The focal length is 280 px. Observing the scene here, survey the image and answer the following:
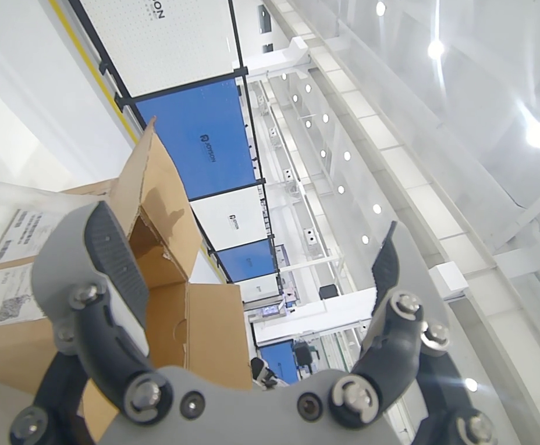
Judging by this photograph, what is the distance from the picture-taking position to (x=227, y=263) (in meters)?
4.888

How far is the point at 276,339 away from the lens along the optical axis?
617.9 cm

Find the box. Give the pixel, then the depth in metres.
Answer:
(161, 263), 0.547 metres

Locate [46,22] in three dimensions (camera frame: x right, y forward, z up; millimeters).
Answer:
(-1414, 1527, 1265)

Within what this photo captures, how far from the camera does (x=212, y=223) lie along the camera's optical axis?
392.5cm

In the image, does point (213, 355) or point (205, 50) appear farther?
point (205, 50)

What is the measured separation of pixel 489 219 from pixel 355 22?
4806mm

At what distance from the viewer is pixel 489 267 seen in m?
4.663

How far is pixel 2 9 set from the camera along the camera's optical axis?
118.1 centimetres

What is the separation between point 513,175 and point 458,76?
1.742 meters

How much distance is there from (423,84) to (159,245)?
593.4cm

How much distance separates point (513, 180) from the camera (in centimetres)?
413.6

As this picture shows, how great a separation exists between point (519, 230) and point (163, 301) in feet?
17.618

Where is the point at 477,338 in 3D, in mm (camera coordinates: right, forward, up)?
(3434, 4730, -1926)

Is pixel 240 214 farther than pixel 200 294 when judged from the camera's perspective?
Yes

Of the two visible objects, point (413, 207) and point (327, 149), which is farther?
point (327, 149)

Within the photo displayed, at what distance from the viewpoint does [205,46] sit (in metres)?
2.115

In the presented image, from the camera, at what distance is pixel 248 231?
4294 millimetres
